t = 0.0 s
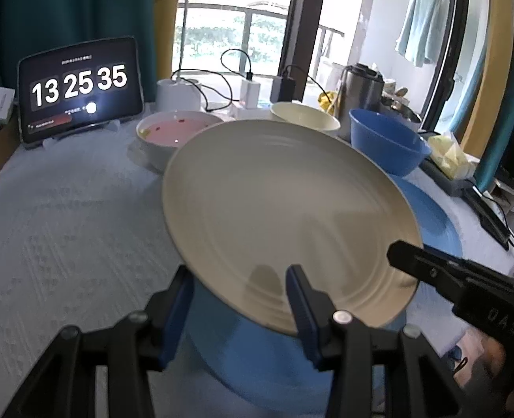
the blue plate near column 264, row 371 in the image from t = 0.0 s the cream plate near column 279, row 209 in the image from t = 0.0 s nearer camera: the blue plate
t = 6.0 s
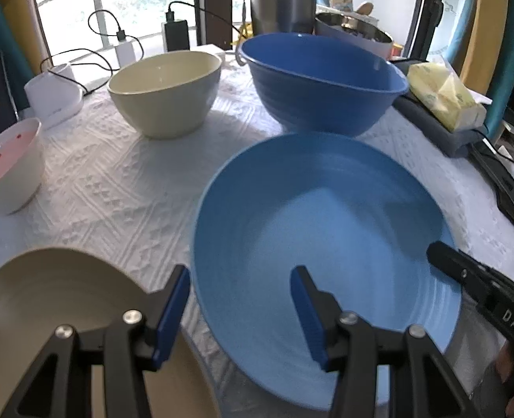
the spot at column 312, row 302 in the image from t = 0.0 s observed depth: 9 cm
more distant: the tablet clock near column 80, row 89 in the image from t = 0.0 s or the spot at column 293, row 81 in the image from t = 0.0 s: the spot at column 293, row 81 in the image from t = 0.0 s
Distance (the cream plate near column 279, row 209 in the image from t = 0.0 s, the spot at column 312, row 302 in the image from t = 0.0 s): 10 cm
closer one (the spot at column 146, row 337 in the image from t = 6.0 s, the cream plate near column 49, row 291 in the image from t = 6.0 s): the spot at column 146, row 337 in the image from t = 6.0 s
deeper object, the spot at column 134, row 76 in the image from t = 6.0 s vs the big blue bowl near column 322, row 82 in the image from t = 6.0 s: the spot at column 134, row 76 in the image from t = 6.0 s
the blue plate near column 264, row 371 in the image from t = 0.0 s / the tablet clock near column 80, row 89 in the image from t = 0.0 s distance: 48 cm
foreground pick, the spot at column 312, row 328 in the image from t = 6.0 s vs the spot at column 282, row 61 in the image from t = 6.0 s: the spot at column 312, row 328 in the image from t = 6.0 s
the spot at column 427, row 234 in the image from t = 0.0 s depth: 29 cm
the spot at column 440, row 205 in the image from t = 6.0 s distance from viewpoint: 19 cm
